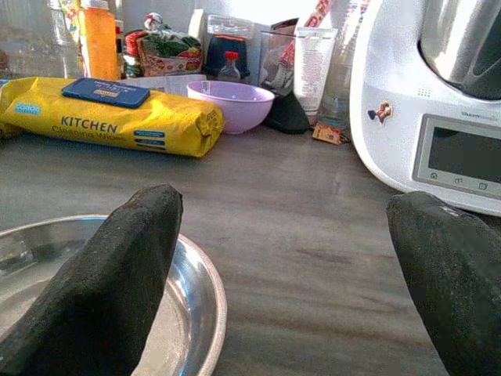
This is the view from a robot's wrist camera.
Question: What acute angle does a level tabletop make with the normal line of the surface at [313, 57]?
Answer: About 6 degrees

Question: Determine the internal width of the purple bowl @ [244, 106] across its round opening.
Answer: About 13 centimetres

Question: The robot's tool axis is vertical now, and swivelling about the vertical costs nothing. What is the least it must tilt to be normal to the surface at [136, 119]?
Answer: About 22 degrees

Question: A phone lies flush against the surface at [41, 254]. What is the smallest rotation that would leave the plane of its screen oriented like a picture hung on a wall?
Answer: About 39 degrees

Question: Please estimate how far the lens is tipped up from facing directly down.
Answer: About 62 degrees

